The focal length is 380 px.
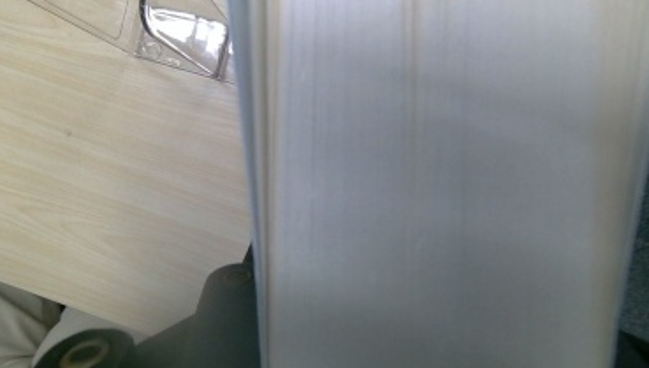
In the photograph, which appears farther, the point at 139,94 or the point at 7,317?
the point at 7,317

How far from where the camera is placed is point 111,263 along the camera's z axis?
1.121ft

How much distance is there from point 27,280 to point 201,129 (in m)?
0.214

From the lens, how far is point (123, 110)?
33.5cm

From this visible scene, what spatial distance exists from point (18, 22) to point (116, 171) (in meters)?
0.154

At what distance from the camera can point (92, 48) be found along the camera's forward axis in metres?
0.335

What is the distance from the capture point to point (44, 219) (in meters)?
0.346

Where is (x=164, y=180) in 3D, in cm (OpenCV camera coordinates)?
(-13.8, -0.3, 33.5)

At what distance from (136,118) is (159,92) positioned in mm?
31

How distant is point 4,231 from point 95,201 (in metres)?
0.093

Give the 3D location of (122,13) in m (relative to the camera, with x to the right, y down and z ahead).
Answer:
(-0.172, -0.145, 0.331)

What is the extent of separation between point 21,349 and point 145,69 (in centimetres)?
40.6

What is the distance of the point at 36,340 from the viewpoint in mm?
490

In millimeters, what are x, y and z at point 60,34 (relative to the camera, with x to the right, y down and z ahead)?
(-228, -129, 337)

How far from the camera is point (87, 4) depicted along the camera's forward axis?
33.3 cm

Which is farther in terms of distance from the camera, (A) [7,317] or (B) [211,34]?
(A) [7,317]

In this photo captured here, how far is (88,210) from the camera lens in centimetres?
34.2

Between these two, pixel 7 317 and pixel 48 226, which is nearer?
pixel 48 226

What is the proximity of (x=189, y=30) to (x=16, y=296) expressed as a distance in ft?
1.352

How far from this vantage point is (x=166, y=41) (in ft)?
1.077

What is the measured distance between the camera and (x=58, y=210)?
0.345 meters
